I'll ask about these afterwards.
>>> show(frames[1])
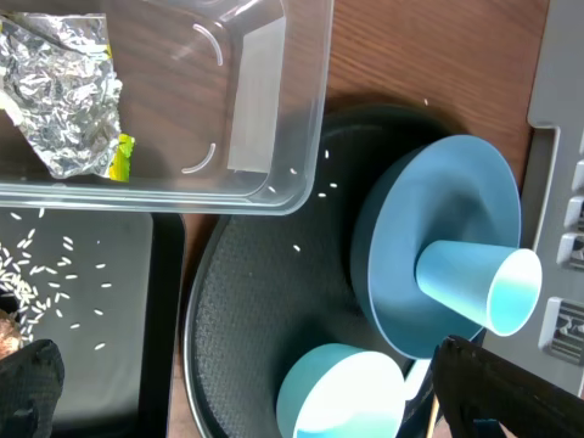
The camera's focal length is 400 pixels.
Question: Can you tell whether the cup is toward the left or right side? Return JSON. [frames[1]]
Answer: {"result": "right"}

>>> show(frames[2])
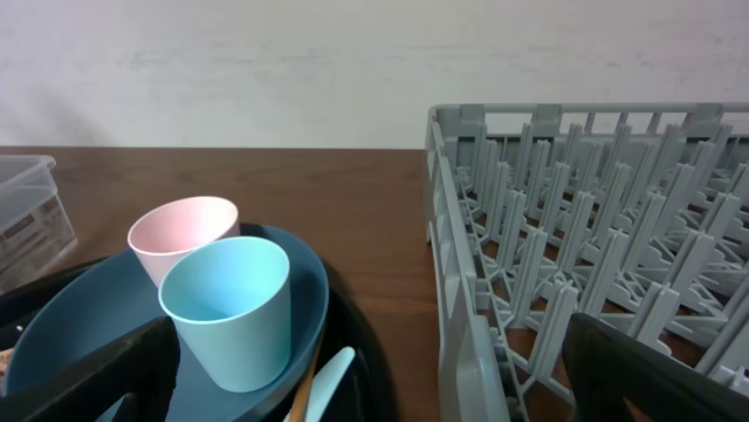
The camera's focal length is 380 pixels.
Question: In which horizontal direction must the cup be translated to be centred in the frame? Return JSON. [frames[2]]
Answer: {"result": "right"}

